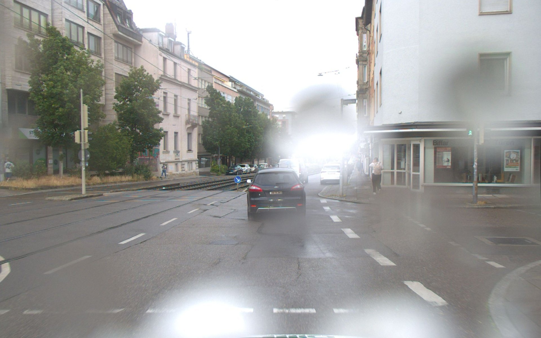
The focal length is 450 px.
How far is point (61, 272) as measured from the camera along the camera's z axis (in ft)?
22.6

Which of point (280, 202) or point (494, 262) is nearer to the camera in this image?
point (494, 262)

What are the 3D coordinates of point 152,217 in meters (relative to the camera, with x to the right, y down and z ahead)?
(-3.85, 1.53, 14.29)

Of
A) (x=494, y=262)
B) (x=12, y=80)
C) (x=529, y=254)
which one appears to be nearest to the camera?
(x=494, y=262)

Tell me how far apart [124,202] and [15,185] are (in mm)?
13931

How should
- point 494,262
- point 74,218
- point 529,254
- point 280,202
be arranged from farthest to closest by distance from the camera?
point 74,218 > point 280,202 > point 529,254 > point 494,262

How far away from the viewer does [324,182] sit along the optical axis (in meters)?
32.9

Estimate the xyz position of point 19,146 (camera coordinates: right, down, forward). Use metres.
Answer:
(-20.27, -1.49, 36.11)

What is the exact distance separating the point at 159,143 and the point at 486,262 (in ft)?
130

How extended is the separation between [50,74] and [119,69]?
13.7 meters

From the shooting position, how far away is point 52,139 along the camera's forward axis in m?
32.4

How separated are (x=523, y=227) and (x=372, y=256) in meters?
6.00

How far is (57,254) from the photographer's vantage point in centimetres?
824

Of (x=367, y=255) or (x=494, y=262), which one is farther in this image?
(x=367, y=255)

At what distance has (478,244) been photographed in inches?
361

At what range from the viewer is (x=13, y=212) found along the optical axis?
1490cm

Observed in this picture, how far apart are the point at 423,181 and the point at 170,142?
39283 millimetres

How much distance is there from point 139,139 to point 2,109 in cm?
1483

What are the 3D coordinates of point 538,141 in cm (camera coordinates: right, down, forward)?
(1088, -97, 1878)

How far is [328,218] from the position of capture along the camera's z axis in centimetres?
1363

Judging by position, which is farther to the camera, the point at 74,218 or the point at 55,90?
the point at 55,90

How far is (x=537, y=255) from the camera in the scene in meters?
8.02

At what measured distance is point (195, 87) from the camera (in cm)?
6078
